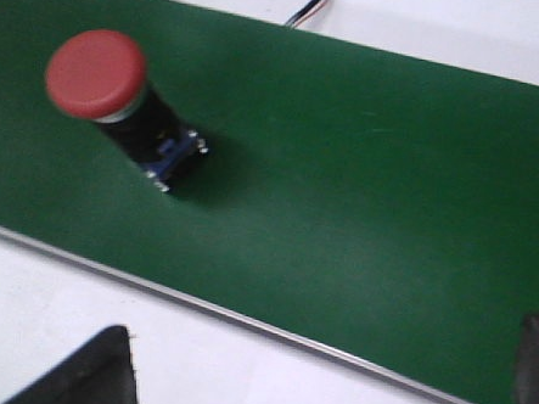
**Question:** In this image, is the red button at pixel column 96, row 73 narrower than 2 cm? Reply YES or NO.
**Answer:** NO

